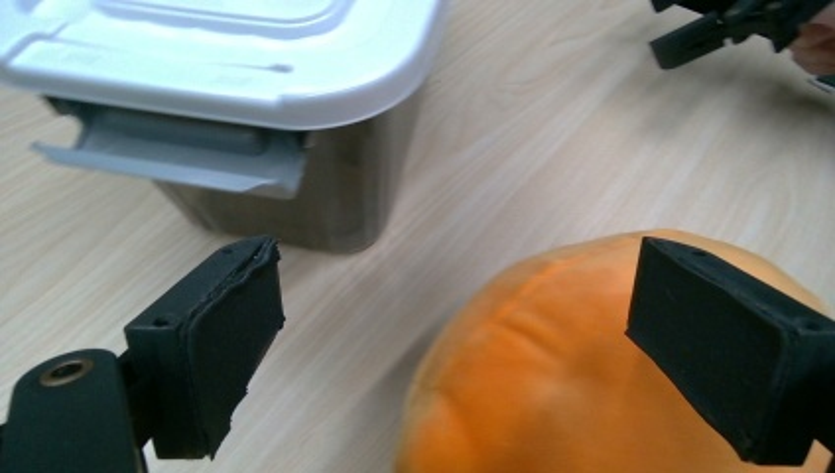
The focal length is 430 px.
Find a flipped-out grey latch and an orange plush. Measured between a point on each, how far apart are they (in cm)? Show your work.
Flipped-out grey latch: at (170, 148), depth ≈ 15.7 cm
Orange plush: at (540, 397), depth ≈ 11.6 cm
Gap in the image plane ≈ 14.6 cm
Depth gap = 15.7 − 11.6 = 4.1 cm
Total distance = √(gap in the image plane² + depth gap²) = √(14.6² + 4.1²) = 15.2 cm
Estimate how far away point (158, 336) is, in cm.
6.2
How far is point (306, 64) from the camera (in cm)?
14.0
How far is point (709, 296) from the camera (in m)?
0.074
